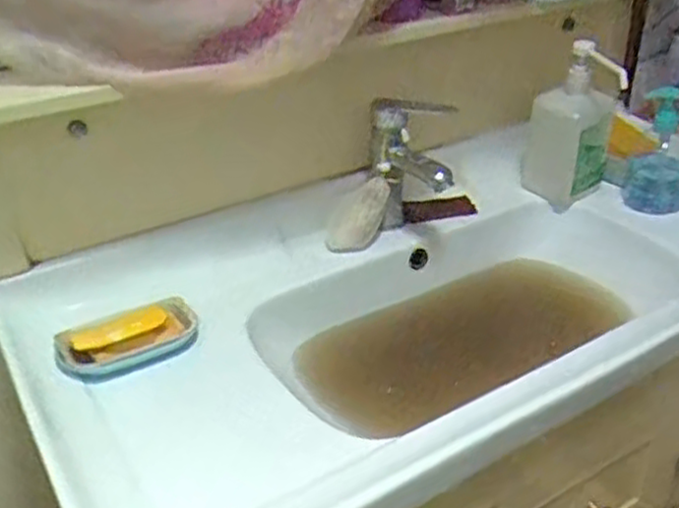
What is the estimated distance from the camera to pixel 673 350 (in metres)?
0.741

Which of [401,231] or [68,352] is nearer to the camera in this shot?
[68,352]

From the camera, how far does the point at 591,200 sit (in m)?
1.099

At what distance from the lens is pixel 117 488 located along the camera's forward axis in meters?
0.657

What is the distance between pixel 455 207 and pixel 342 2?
0.396 m

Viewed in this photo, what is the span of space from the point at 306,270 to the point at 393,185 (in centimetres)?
16.1

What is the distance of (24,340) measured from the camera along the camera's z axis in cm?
78.9

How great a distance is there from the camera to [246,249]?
96.0 centimetres

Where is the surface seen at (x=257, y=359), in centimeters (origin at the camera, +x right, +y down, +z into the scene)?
(-9.0, 11.6, 82.0)

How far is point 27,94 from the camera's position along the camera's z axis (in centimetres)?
71.3

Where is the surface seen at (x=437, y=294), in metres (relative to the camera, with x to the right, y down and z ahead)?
(0.139, 0.057, 1.051)

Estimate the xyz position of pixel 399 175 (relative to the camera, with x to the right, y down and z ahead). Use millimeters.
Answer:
(77, -102, 963)

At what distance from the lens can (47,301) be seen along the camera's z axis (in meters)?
0.827

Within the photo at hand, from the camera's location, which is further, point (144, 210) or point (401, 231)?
point (401, 231)

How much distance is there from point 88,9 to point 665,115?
0.850m

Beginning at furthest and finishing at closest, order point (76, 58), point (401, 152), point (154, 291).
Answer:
point (401, 152), point (154, 291), point (76, 58)

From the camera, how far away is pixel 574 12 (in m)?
1.152

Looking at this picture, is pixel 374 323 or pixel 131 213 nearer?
pixel 131 213

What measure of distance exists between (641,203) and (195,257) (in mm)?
664

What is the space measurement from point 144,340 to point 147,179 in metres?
0.191

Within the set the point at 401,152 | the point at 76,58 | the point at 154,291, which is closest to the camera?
the point at 76,58

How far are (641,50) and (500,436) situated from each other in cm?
97.6

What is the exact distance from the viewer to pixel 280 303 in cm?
99.3
